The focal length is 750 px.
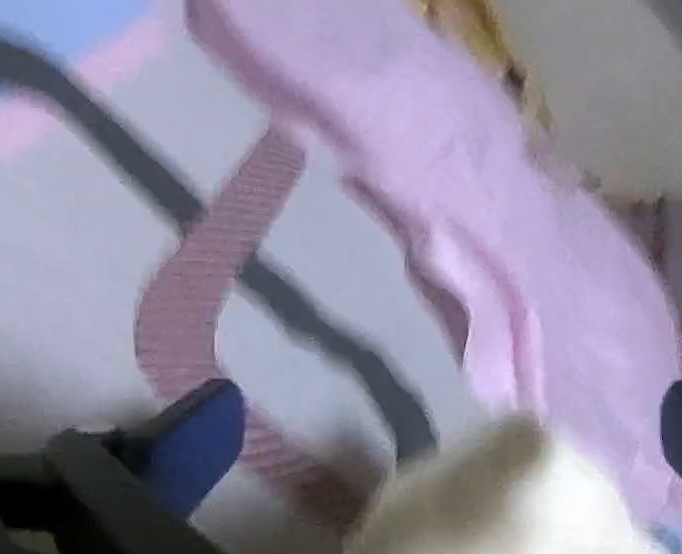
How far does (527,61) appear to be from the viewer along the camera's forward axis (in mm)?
1595

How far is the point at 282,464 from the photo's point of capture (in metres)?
0.245

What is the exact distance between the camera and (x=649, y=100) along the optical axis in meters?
1.620

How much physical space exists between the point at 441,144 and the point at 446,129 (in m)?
0.024

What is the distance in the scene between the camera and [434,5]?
3.734 feet

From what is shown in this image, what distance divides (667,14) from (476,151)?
1278 millimetres

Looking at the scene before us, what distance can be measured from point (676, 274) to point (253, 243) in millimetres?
1330

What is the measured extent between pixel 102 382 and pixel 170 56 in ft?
0.531

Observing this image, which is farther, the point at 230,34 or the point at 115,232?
the point at 230,34

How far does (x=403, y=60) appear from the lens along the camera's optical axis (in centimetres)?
56.9

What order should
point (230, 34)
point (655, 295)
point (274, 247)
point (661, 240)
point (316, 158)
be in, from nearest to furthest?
point (274, 247) → point (316, 158) → point (230, 34) → point (655, 295) → point (661, 240)

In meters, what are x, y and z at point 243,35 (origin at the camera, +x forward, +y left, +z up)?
(0.527, 0.076, 0.176)

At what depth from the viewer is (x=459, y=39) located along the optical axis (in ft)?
3.789

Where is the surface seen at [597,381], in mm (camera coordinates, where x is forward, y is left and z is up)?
(527, -189, -80)

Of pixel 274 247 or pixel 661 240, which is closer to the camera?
pixel 274 247

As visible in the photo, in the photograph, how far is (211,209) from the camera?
283 millimetres

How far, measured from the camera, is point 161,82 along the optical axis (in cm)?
29.7

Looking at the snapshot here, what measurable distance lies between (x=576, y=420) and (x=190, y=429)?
36.6 centimetres

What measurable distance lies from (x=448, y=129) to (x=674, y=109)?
4.431 feet

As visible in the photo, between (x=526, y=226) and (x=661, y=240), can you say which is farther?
(x=661, y=240)

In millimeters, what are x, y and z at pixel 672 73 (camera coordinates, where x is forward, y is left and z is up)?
(1573, -772, 478)

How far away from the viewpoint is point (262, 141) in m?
0.331

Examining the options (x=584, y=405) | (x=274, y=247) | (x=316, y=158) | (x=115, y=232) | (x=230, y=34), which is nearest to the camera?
(x=115, y=232)
